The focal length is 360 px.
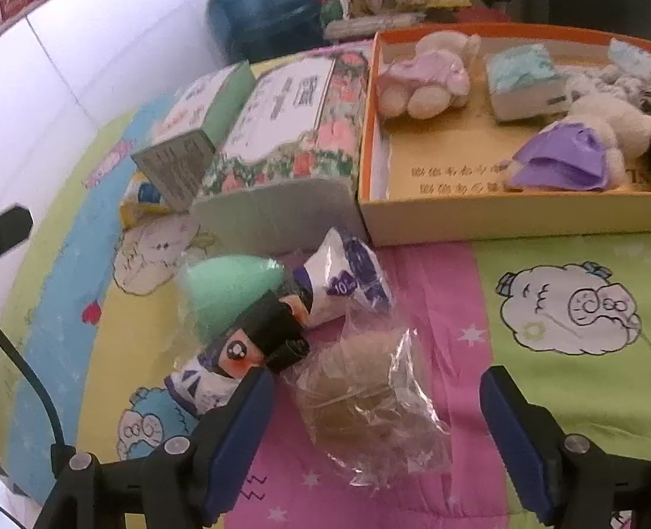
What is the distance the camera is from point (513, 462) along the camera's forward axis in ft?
0.238

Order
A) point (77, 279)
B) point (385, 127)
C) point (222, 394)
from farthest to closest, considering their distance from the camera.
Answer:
point (77, 279) > point (385, 127) > point (222, 394)

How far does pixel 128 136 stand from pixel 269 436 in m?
0.422

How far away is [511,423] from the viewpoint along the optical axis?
78 millimetres

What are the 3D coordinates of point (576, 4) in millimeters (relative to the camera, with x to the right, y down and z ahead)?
(1148, -1303, 1090)

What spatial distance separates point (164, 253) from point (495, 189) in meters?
0.222

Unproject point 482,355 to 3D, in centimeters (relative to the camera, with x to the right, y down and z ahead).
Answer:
(6.7, 4.0, 14.3)

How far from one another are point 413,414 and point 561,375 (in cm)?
7.5

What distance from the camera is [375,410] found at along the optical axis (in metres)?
0.111

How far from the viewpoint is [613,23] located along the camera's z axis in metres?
1.089

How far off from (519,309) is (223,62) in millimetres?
998

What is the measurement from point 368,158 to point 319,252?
0.208 feet

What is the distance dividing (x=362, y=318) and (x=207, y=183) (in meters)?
0.101

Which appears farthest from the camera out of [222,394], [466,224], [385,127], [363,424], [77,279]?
[77,279]

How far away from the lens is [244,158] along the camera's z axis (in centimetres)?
17.2

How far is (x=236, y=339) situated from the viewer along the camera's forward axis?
0.142 meters

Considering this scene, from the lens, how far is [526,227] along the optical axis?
0.519 ft

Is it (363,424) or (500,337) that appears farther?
(500,337)

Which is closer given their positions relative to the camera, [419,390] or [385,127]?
[419,390]

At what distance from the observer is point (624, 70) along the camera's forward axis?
0.597ft

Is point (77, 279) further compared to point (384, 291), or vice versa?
point (77, 279)

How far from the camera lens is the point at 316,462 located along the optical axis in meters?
0.141

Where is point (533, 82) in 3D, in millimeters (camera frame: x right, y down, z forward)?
(124, -116, 177)
